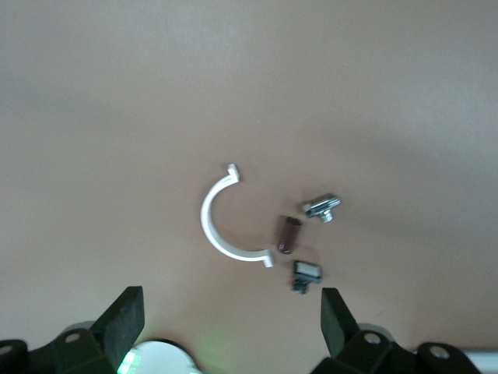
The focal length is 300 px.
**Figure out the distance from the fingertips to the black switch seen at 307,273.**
403 mm

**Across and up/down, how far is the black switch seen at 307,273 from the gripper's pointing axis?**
right: 111 mm, down: 120 mm

